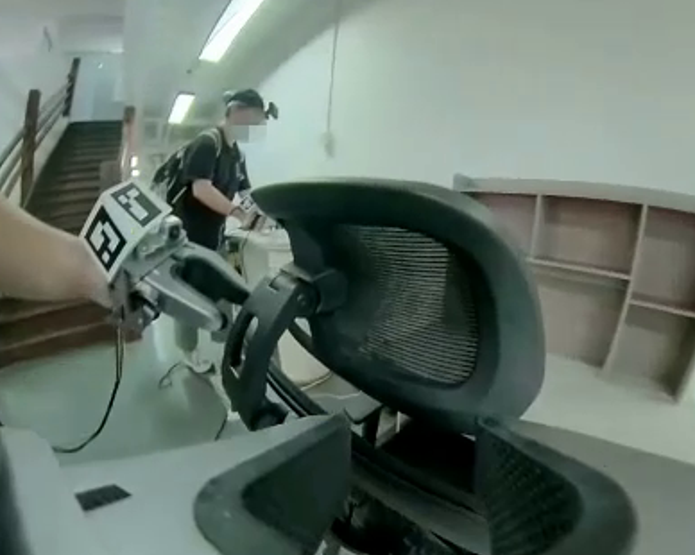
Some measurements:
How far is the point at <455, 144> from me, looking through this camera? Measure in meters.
1.044
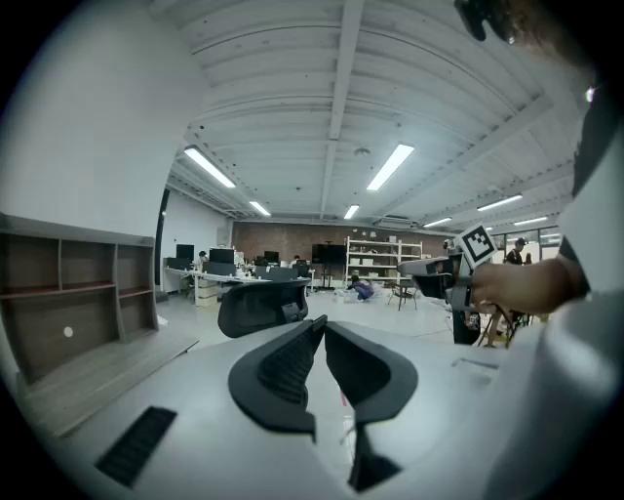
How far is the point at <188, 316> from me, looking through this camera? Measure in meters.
2.187
